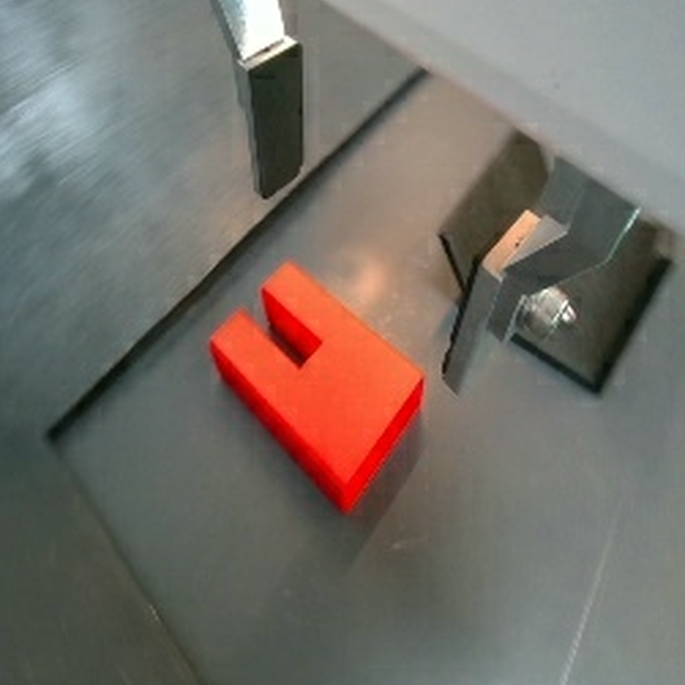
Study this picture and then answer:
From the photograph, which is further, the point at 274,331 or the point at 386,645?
the point at 274,331

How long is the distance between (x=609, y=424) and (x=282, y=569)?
17.8cm

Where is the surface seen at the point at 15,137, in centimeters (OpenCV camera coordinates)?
(-18.1, -8.5, 23.0)

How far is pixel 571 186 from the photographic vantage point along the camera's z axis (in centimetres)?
8.8

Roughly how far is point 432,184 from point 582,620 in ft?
0.779

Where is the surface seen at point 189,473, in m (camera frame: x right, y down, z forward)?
(-0.081, 0.052, 0.223)

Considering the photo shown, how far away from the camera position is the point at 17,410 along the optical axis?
0.221 m

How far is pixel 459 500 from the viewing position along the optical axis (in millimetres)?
210

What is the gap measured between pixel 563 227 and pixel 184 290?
9.22 inches

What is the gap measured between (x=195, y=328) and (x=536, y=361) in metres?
0.208

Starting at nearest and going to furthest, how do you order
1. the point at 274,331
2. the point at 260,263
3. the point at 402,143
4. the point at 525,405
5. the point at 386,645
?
the point at 386,645, the point at 525,405, the point at 274,331, the point at 260,263, the point at 402,143

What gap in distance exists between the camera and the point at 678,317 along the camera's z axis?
0.259 metres

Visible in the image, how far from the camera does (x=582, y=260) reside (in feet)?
0.291

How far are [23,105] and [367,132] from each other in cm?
24.6

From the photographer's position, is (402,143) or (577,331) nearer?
(577,331)

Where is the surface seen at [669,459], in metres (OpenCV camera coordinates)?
(0.164, 0.044, 0.216)

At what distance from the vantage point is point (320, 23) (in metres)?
0.348

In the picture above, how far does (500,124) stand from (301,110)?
276 millimetres

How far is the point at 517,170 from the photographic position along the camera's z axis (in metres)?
0.293

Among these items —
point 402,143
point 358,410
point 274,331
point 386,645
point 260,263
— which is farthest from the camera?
point 402,143

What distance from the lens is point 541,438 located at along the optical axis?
0.736 feet

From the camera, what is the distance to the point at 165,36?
27.9 cm

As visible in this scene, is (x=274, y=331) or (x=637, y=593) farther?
(x=274, y=331)
